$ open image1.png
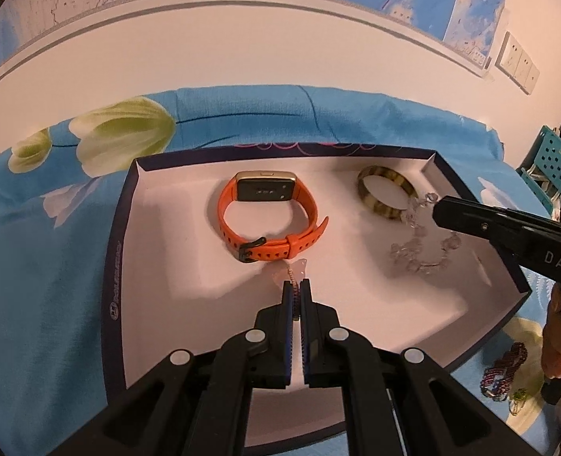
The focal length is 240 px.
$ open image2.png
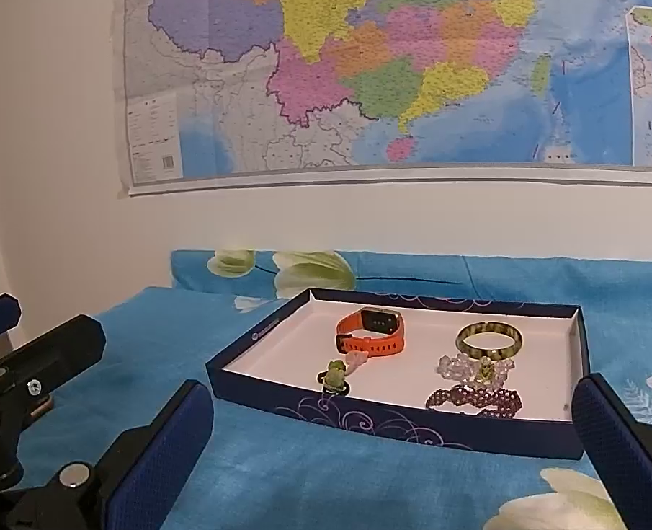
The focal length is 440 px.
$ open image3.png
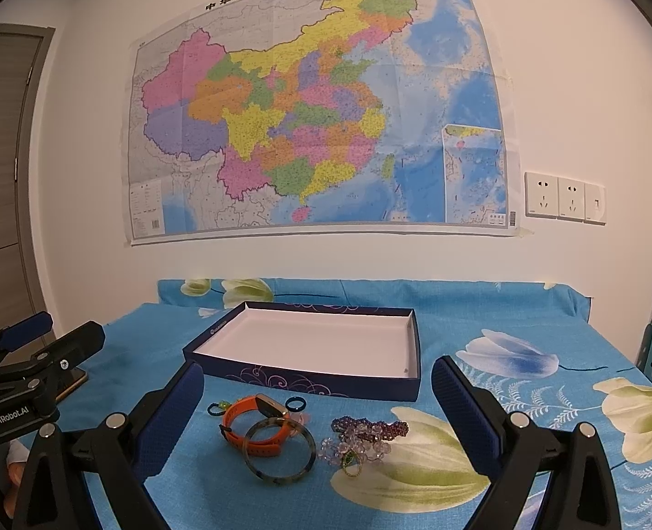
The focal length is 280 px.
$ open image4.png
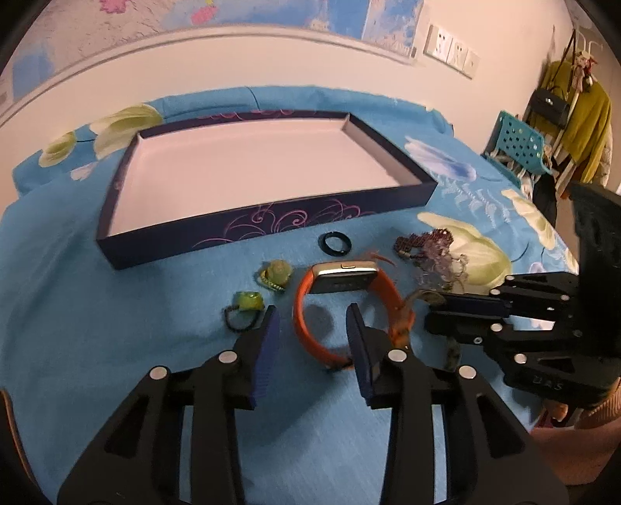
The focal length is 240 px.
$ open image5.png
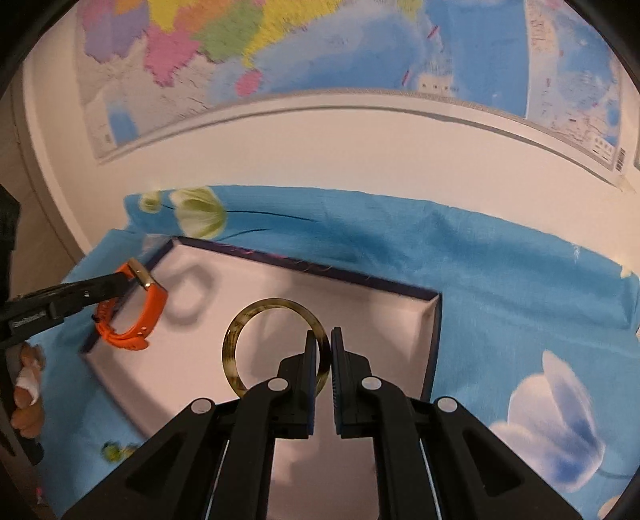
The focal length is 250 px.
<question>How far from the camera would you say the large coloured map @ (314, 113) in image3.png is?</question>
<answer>The depth at the large coloured map @ (314, 113) in image3.png is 19.1 inches.</answer>
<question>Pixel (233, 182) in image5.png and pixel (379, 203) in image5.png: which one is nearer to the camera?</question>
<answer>When pixel (233, 182) in image5.png and pixel (379, 203) in image5.png are compared by distance to the camera, the closer is pixel (379, 203) in image5.png.</answer>
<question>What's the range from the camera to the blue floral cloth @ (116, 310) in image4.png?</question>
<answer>Measured from the camera, the blue floral cloth @ (116, 310) in image4.png is 4.3 inches away.</answer>
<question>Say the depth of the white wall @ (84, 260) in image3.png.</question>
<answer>In camera coordinates, the white wall @ (84, 260) in image3.png has a depth of 28.3 inches.</answer>
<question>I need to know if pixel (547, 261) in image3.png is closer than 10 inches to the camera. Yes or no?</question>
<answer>no</answer>
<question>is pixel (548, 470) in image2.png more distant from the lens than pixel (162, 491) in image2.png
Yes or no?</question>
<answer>yes</answer>
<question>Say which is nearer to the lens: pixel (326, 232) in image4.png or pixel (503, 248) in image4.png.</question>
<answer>When pixel (326, 232) in image4.png and pixel (503, 248) in image4.png are compared by distance to the camera, the closer is pixel (326, 232) in image4.png.</answer>
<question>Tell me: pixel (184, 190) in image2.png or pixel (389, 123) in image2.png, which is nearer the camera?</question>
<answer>Pixel (184, 190) in image2.png and pixel (389, 123) in image2.png differ in depth, and the closer of them is pixel (389, 123) in image2.png.</answer>
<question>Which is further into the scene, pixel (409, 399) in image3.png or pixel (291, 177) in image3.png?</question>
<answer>Between pixel (291, 177) in image3.png and pixel (409, 399) in image3.png, the one that lies farther from the camera is pixel (291, 177) in image3.png.</answer>
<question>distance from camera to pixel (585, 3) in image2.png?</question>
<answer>Pixel (585, 3) in image2.png lies at roughly 14.4 inches from the camera.</answer>
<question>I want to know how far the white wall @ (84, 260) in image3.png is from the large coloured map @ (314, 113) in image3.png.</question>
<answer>The actual distance between the white wall @ (84, 260) in image3.png and the large coloured map @ (314, 113) in image3.png is close to 35.1 inches.</answer>
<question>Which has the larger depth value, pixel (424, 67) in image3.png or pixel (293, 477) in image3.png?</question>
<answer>Depth comparison of pixel (424, 67) in image3.png and pixel (293, 477) in image3.png: the farther is pixel (424, 67) in image3.png.</answer>
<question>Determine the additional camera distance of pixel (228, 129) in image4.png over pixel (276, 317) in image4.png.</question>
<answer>Relative to the camera, pixel (228, 129) in image4.png is deeper than pixel (276, 317) in image4.png by 5.7 inches.</answer>
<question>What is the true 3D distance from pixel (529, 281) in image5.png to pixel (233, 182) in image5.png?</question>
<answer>The straight-line distance between pixel (529, 281) in image5.png and pixel (233, 182) in image5.png is 15.2 inches.</answer>
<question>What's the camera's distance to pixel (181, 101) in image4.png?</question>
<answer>The camera sees pixel (181, 101) in image4.png at a depth of 10.3 inches.</answer>
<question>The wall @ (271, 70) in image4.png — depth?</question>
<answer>The depth at the wall @ (271, 70) in image4.png is 11.9 inches.</answer>
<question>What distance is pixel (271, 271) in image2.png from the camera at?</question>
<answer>The depth of pixel (271, 271) in image2.png is 24.3 inches.</answer>
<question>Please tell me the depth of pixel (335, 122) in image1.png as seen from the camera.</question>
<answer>The camera is separated from pixel (335, 122) in image1.png by 10.1 inches.</answer>
